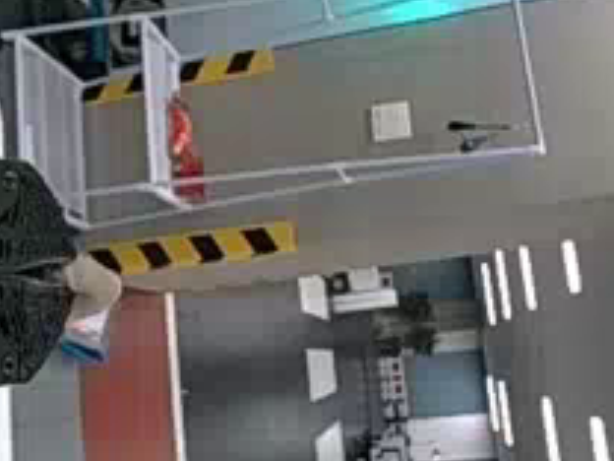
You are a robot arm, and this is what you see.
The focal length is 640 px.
Determine the distance from the spot at (101, 317) to the spot at (87, 39). I need it in m. Just the number.
Answer:
1.05
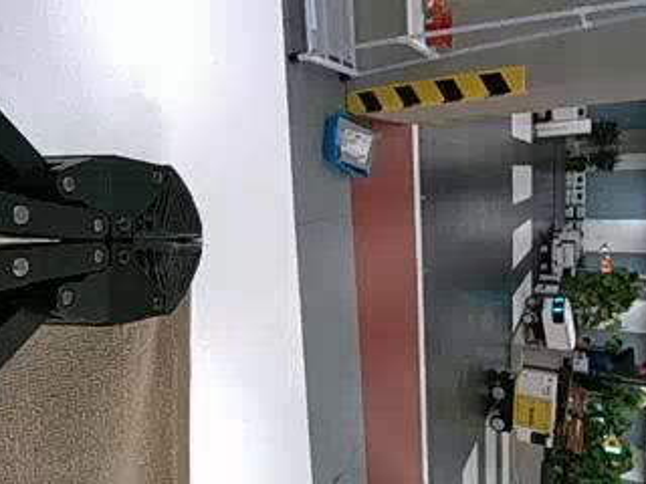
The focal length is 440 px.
Determine the distance from the spot at (535, 357) to the spot at (368, 297). I need it in m. Just the number.
Answer:
4.88
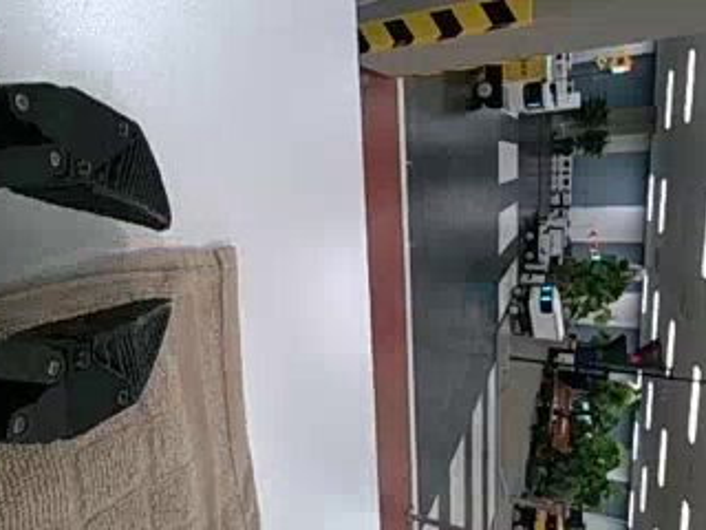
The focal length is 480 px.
Determine the distance from the spot at (495, 252) to the towel at (197, 440). I need it in m. Just the number.
Answer:
6.25
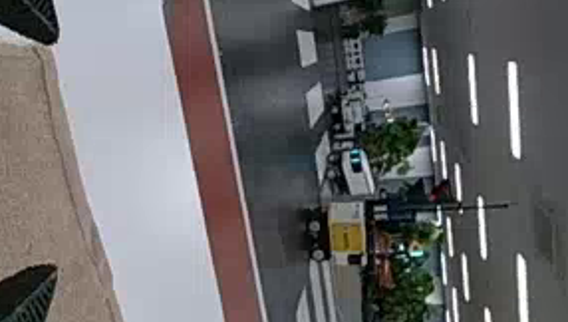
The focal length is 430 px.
Determine the distance from the spot at (294, 106) to the spot at (330, 152). I need it in m. Just the number.
Answer:
3.04
